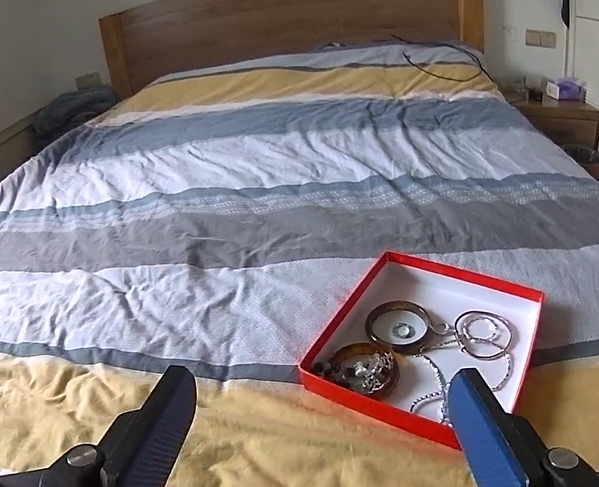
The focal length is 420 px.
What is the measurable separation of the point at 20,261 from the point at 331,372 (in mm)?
670

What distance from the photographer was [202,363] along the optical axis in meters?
0.456

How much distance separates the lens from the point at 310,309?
505mm

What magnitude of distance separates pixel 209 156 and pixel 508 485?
3.356 ft

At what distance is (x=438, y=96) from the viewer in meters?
1.316

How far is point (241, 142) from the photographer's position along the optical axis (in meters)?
1.067

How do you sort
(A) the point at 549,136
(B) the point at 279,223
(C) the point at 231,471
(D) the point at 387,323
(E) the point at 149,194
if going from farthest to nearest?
(A) the point at 549,136 > (E) the point at 149,194 > (B) the point at 279,223 > (D) the point at 387,323 > (C) the point at 231,471

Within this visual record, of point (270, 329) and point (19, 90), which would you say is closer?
point (270, 329)

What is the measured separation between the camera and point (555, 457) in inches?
2.67

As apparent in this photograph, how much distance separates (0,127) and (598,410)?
237.6 centimetres

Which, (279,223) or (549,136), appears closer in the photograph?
(279,223)

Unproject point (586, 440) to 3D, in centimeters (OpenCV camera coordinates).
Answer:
(26.3, 18.0, 28.8)

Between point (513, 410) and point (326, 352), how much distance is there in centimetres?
20.1

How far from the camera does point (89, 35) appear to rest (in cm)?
185.6

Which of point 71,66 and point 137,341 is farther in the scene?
point 71,66

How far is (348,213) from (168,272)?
301 millimetres

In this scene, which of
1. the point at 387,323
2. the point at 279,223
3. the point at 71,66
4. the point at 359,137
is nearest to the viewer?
the point at 387,323

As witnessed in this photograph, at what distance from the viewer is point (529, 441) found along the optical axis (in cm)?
7.6

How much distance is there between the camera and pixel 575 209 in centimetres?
60.8

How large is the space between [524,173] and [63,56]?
2.317 meters

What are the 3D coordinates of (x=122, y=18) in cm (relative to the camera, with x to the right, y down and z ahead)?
(-90.7, -114.4, 177.7)

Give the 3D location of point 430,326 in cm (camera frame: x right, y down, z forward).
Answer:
(14.4, 9.1, 44.3)

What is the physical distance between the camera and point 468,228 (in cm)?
60.0
